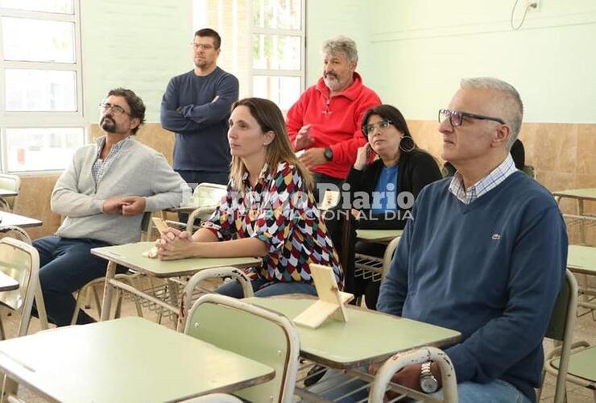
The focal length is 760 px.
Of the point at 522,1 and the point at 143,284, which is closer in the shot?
the point at 143,284

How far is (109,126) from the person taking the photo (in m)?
3.94

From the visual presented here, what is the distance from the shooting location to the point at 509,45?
632 cm

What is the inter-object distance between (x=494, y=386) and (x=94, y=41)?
4897 mm

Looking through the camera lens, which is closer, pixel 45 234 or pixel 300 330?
pixel 300 330

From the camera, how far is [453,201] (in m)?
2.17

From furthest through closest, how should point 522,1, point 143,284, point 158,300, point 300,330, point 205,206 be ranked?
point 522,1 > point 143,284 > point 205,206 > point 158,300 > point 300,330

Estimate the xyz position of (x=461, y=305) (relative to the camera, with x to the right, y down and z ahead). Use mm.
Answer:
(436, 277, 2039)

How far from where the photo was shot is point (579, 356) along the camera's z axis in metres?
2.41

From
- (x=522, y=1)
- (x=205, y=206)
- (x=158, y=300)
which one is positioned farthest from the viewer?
(x=522, y=1)

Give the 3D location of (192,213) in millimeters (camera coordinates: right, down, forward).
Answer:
(-548, 65, 3975)

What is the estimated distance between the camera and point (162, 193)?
3.98 meters

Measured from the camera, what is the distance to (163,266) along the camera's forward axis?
108 inches

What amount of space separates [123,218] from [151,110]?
2.63 metres

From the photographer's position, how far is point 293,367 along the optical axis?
1694 millimetres

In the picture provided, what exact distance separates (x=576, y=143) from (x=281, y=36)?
9.64ft

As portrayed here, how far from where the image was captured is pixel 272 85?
733 centimetres

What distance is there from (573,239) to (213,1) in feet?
12.0

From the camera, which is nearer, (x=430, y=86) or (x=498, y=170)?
(x=498, y=170)

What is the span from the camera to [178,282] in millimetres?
3213

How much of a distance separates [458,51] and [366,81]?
123cm

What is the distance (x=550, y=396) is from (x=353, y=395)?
6.04 feet

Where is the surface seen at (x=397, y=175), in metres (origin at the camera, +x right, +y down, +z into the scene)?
(0.50, -0.13, 3.82)
